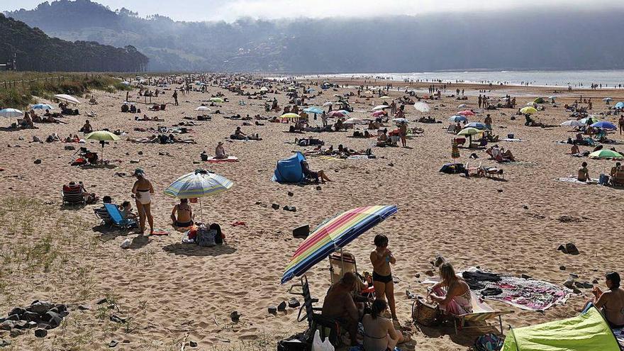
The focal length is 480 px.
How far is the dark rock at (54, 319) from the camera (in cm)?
648.8
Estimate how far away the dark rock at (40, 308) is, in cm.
663.7
